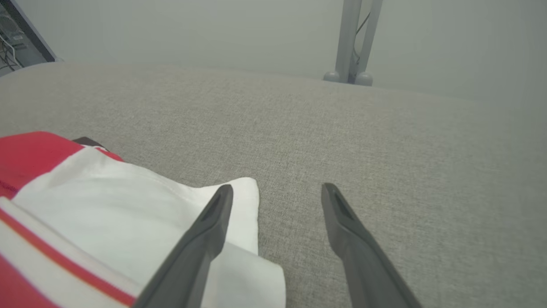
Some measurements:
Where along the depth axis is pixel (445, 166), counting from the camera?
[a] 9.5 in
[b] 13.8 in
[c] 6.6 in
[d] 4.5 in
[c] 6.6 in
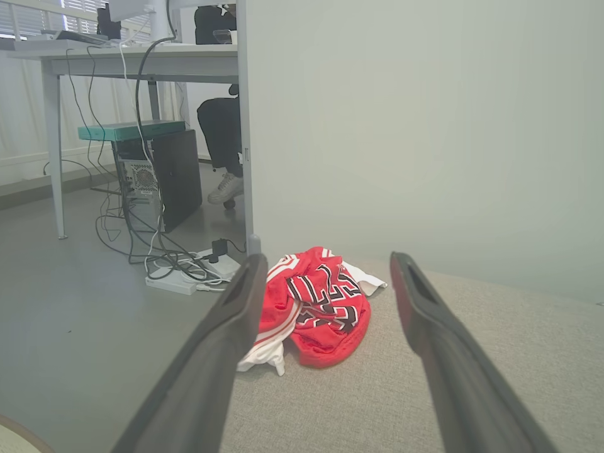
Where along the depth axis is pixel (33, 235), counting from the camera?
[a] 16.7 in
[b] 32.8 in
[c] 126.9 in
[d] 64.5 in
[d] 64.5 in
